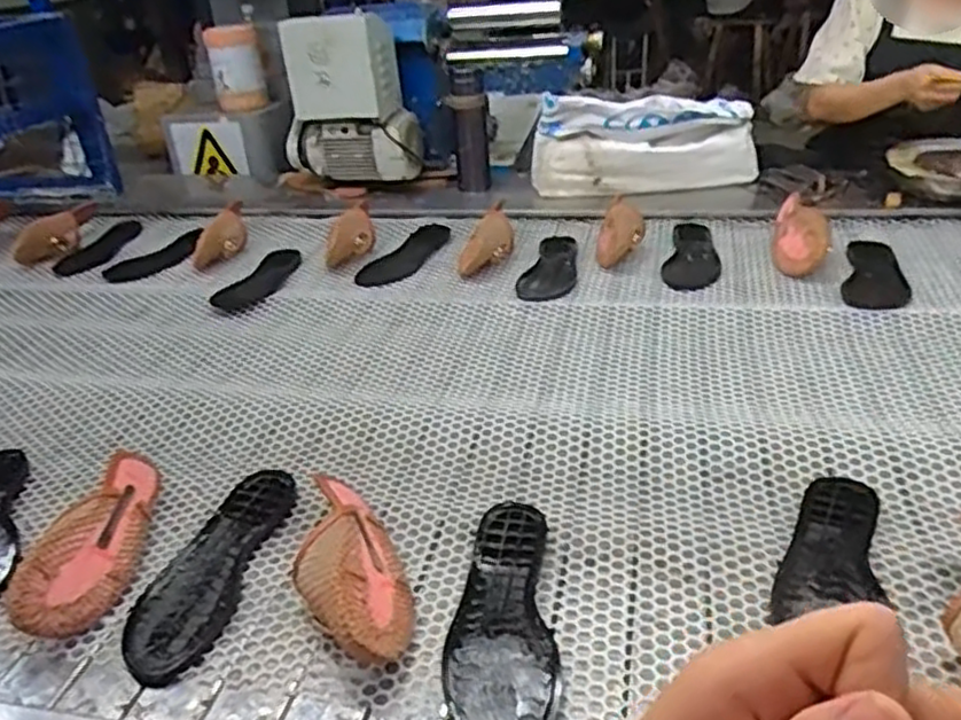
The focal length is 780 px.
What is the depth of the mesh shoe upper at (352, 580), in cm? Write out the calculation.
Opposite edges: (314, 477), (410, 643)
True size ≈ 17.7 cm
Apparent size = sqrt((410 - 314)^2 + (643 - 477)^2) = 192 px
Depth = focal length * true size / apparent size = 780 * 17.7 / 192 = 71.9 cm
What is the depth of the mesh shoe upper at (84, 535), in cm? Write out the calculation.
Opposite edges: (158, 469), (15, 628)
True size ≈ 21.4 cm
Apparent size = sqrt((158 - 15)^2 + (628 - 469)^2) = 214 px
Depth = focal length * true size / apparent size = 780 * 21.4 / 214 = 78.0 cm
